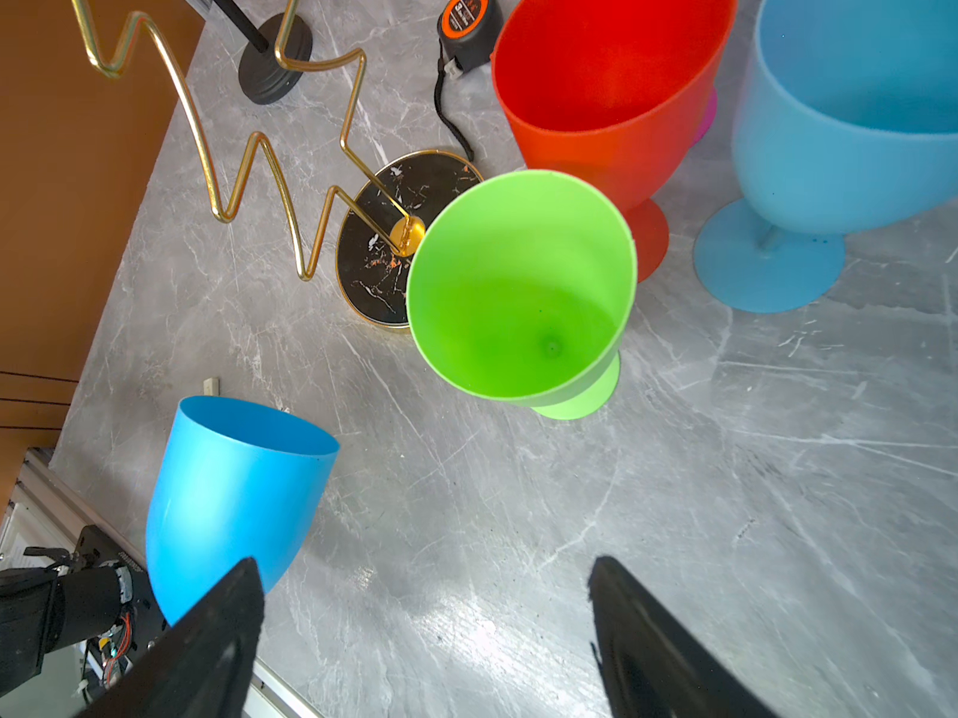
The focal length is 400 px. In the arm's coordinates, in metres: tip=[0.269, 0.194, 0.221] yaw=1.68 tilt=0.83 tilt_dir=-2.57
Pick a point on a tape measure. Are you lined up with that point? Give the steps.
Tape measure: at (465, 25)
Where the gripper would land if it went straight down: (561, 505)
Offset right in the image ≈ -0.048 m
Offset up in the image ≈ 0.370 m
Image right, in the arm's axes = (cos(yaw), sin(yaw)) = (cos(1.68), sin(1.68)) = (-0.109, 0.994)
Image up, in the arm's axes = (-sin(yaw), cos(yaw)) = (-0.994, -0.109)
Move = offset right * image right + offset up * image up = -0.048 * (-0.109, 0.994) + 0.370 * (-0.994, -0.109) = (-0.363, -0.088) m
Goal = tip + move = (0.269, 0.194) + (-0.363, -0.088) = (-0.094, 0.106) m
Distance to move = sqrt((-0.363)^2 + (-0.088)^2) = 0.374 m
Lined up (within 0.02 m)? 0.374 >= 0.02, so no
